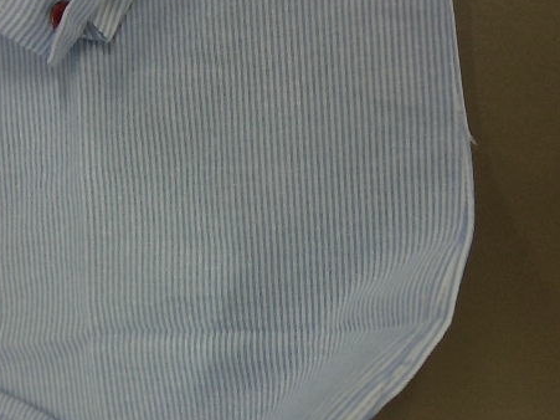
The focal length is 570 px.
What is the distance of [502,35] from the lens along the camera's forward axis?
21.5cm

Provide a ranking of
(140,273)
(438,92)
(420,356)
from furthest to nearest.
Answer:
(140,273) > (438,92) > (420,356)

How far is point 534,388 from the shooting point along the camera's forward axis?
222 mm

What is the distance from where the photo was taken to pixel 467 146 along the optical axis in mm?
218

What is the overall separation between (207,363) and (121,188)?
8.1cm

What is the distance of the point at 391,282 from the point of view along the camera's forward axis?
0.724 feet

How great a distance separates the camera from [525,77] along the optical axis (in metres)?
0.215

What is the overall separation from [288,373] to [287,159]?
0.280ft

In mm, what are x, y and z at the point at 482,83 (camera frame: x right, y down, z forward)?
(76, -48, 217)

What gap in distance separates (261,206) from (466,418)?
11.3cm

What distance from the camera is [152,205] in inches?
9.40

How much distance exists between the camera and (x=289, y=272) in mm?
231

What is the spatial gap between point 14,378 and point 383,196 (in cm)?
17.7

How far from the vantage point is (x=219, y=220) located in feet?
0.767

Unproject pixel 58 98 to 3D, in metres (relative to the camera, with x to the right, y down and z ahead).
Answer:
(-0.095, -0.048, 0.242)

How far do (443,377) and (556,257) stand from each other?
2.44 inches

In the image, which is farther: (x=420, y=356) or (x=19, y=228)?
(x=19, y=228)

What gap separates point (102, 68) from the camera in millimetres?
237

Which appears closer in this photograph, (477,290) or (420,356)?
(420,356)

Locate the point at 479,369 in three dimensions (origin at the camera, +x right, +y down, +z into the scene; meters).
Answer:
(0.076, 0.061, 0.224)

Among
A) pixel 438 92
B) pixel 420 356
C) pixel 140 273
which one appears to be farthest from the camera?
pixel 140 273
